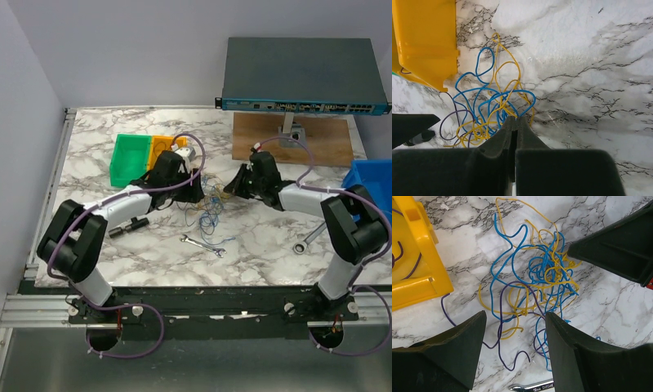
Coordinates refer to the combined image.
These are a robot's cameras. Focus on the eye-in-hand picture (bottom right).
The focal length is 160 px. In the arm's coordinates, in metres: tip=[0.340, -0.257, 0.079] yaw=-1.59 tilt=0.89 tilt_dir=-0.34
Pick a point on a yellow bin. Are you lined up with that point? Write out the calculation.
Yellow bin: pixel (416, 265)
Going straight down, the gripper lands at: (501, 308)
Offset right in the image: about -0.092 m
Offset up in the image: about 0.050 m
Image right, in the arm's axes = (cos(yaw), sin(yaw)) = (cos(-1.59), sin(-1.59)) = (-0.019, -1.000)
Image up, in the arm's axes = (-sin(yaw), cos(yaw)) = (1.000, -0.019)
Move = offset right * image right + offset up * image up = -0.092 * (-0.019, -1.000) + 0.050 * (1.000, -0.019) = (0.052, 0.091) m
New position = tip + move = (0.340, -0.257) + (0.052, 0.091) = (0.392, -0.166) m
Length of the move = sqrt(0.052^2 + 0.091^2) = 0.105 m
Lined up (within 0.02 m)? 0.105 >= 0.02, so no
